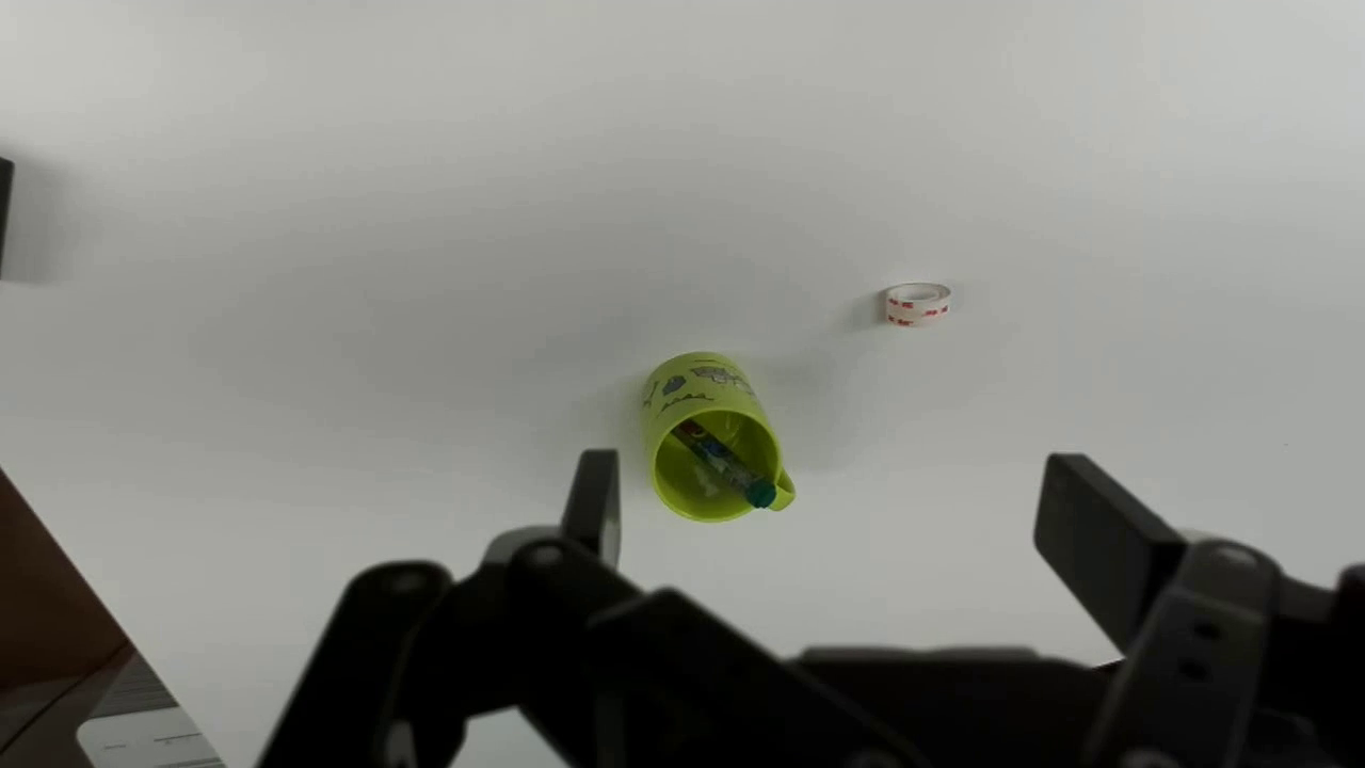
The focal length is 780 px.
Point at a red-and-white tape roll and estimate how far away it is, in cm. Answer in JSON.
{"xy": [917, 300], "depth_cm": 53.3}
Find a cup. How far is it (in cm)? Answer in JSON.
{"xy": [699, 390], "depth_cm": 50.4}
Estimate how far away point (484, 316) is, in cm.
53.7
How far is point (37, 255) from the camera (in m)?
0.486
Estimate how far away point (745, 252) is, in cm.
54.0
